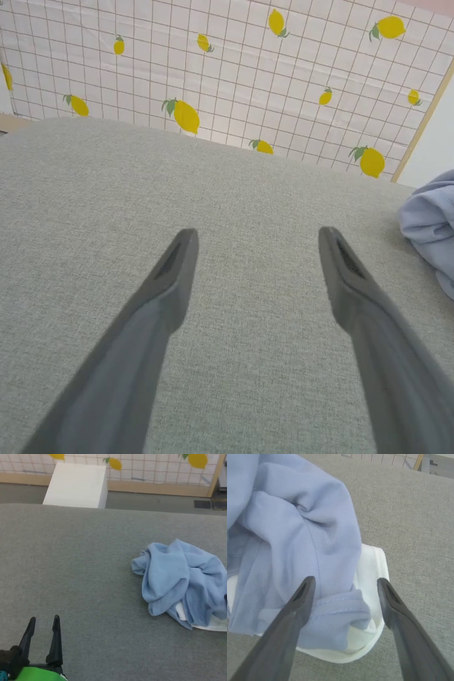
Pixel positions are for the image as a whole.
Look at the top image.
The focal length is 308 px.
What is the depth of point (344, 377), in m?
0.187
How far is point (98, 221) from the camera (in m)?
0.258
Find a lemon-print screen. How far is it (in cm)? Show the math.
Pixel: (221, 63)
Endpoints: (14, 90), (444, 90)
Size in the image = 444 - 14 = 430 px
Real size ≈ 127.9 cm
Depth = focal length × real size / size in the image = 308 × 127.9 / 430 = 91.6 cm
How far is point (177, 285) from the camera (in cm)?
8.4
